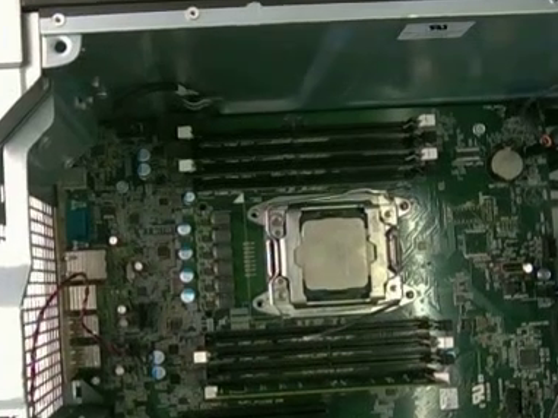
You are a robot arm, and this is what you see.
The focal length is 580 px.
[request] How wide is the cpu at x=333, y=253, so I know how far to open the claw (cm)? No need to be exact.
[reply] About 4 centimeters across.
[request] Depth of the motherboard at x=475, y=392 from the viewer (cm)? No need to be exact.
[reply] Depth: 36 centimeters.
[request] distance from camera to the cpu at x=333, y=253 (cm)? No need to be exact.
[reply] The camera is 35 centimeters from the cpu at x=333, y=253.
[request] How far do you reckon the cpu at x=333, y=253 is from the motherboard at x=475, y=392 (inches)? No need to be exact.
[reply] Around 5 inches, point to point.
